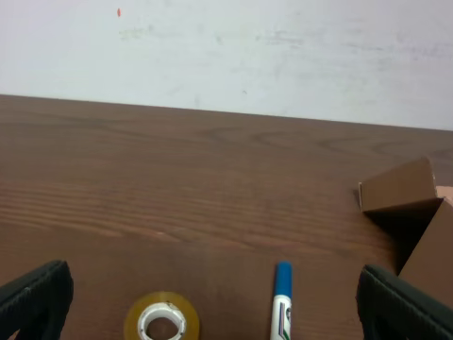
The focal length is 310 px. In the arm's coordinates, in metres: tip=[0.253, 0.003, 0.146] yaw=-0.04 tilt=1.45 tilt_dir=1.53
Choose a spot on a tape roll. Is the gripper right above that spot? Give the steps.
Tape roll: pixel (158, 305)
Spot straight below the gripper: below the image
Offset right in the image ≈ -0.034 m
Offset up in the image ≈ 0.081 m
Image right, in the arm's axes = (cos(yaw), sin(yaw)) = (cos(-0.04), sin(-0.04)) = (0.999, -0.040)
Image up, in the arm's axes = (-sin(yaw), cos(yaw)) = (0.040, 0.999)
Move = offset right * image right + offset up * image up = -0.034 * (0.999, -0.040) + 0.081 * (0.040, 0.999) = (-0.031, 0.082) m
Goal = tip + move = (0.253, 0.003) + (-0.031, 0.082) = (0.222, 0.085) m
Distance to move = sqrt((-0.031)^2 + 0.082^2) = 0.088 m
Lined up (within 0.02 m)? 0.088 >= 0.02, so no
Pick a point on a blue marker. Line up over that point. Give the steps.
Blue marker: pixel (281, 301)
Spot straight below the gripper: below the image
Offset right in the image ≈ 0.065 m
Offset up in the image ≈ 0.090 m
Image right, in the arm's axes = (cos(yaw), sin(yaw)) = (cos(-0.04), sin(-0.04)) = (0.999, -0.040)
Image up, in the arm's axes = (-sin(yaw), cos(yaw)) = (0.040, 0.999)
Move = offset right * image right + offset up * image up = 0.065 * (0.999, -0.040) + 0.090 * (0.040, 0.999) = (0.069, 0.087) m
Goal = tip + move = (0.253, 0.003) + (0.069, 0.087) = (0.322, 0.090) m
Distance to move = sqrt(0.069^2 + 0.087^2) = 0.111 m
Lined up before the move (within 0.02 m)? 0.111 >= 0.02, so no
